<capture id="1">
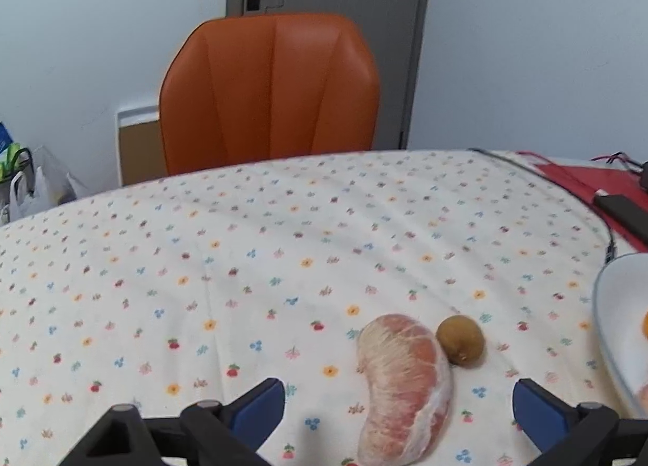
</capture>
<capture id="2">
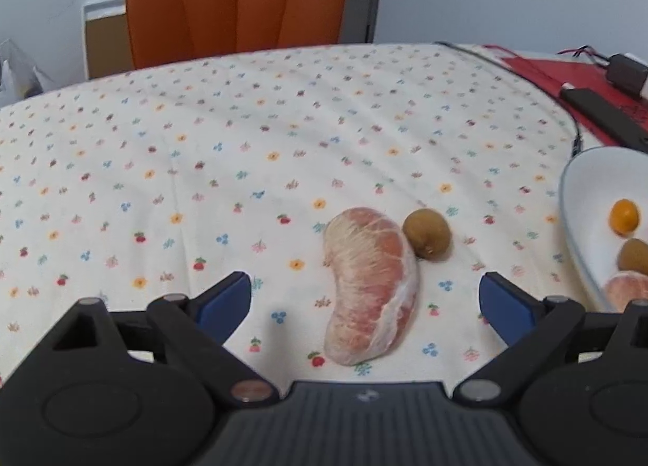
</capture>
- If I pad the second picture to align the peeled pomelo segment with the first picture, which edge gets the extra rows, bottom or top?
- top
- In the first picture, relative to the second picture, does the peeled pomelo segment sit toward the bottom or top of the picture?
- bottom
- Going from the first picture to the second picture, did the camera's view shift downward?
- yes
